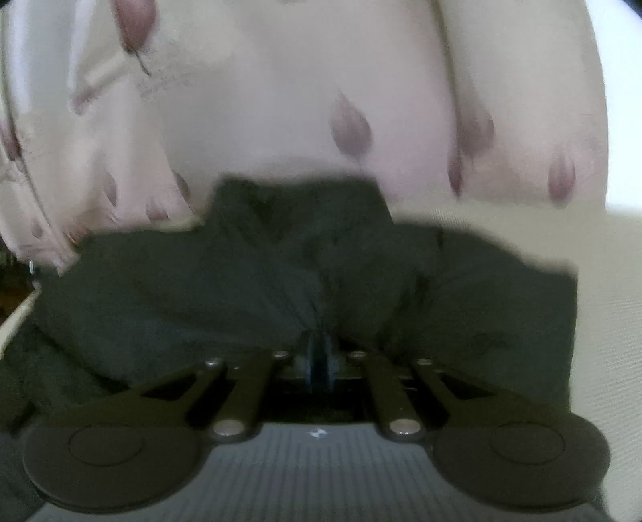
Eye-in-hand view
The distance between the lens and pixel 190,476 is 1.7 in.
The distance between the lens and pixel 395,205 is 16.2 in.
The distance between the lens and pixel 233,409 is 2.5 in.
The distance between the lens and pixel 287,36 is 11.4 in.
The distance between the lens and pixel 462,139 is 12.4 in.
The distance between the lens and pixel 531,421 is 2.1 in.
